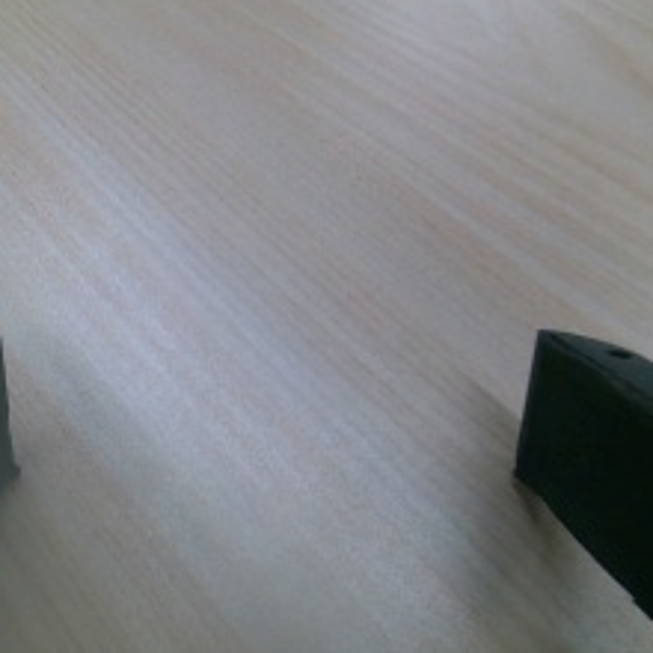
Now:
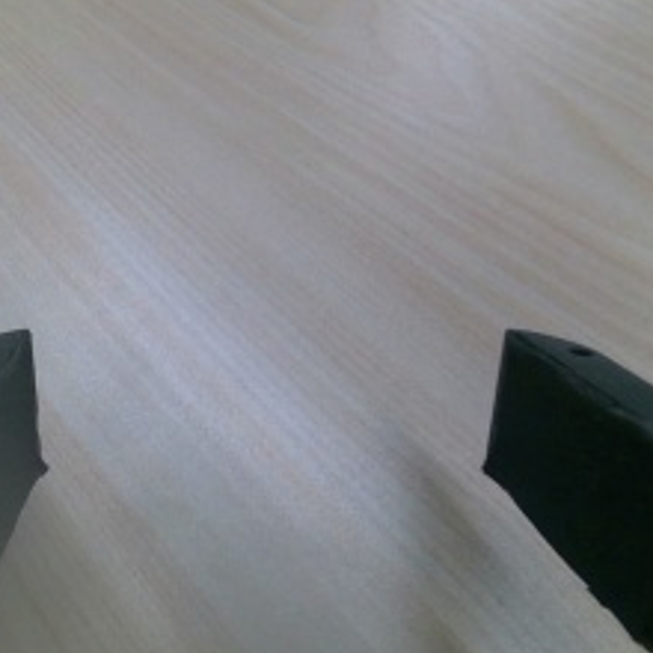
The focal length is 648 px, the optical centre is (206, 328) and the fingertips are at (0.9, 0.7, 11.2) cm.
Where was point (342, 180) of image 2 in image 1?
[347, 107]
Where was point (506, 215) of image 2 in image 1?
[529, 147]
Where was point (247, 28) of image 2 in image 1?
out of view
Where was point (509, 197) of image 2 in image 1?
[532, 128]
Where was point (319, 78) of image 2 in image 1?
out of view
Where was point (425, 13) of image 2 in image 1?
out of view
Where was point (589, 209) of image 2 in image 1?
[621, 142]
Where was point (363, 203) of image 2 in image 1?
[370, 132]
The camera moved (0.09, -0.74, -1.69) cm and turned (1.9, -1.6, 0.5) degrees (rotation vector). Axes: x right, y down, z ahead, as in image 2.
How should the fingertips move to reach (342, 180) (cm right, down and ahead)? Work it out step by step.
In image 1: (347, 107)
Lens distortion: small
Without the rotation = (347, 107) rotated by (-1.9, 1.6, -0.5) degrees = (363, 128)
Parallax in y = 128 − 180 = -52 px
Pixels from centre = 128 − 328 = -200 px
Depth = (focal length × move down − pixels from centre × move ahead) / parallax = (648 × (-0.74) − (-200) × (-1.69)) / (-52) = (-479.52 − 338) / (-52) = -817.52 / (-52) = 15.7 cm
Right of the camera = (x − centre x) × depth / focal length = (342 − 206) × 15.7 / 648 = 3.3 cm
Down from the camera = (y − centre y) × depth / focal length = (180 − 328) × 15.7 / 648 = -3.6 cm
From the fingertips = (right, down, depth) − fingertips = (3.3, -3.6, 15.7) − (0.9, 0.7, 11.2) = (2.4, -4.3, 4.5) cm
Between the fingers? no
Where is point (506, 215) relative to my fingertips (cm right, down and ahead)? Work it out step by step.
In image 1: (529, 147)
Lens distortion: small
Without the rotation = (529, 147) rotated by (-1.9, 1.6, -0.5) degrees = (547, 165)
Parallax in y = 165 − 215 = -50 px
Pixels from centre = 165 − 328 = -163 px
Depth = (focal length × move down − pixels from centre × move ahead) / parallax = (648 × (-0.74) − (-163) × (-1.69)) / (-50) = (-479.52 − 275.47) / (-50) = -754.99 / (-50) = 15.1 cm
Right of the camera = (x − centre x) × depth / focal length = (506 − 206) × 15.1 / 648 = 7.0 cm
Down from the camera = (y − centre y) × depth / focal length = (215 − 328) × 15.1 / 648 = -2.6 cm
From the fingertips = (right, down, depth) − fingertips = (7.0, -2.6, 15.1) − (0.9, 0.7, 11.2) = (6.1, -3.3, 3.9) cm
Between the fingers? no
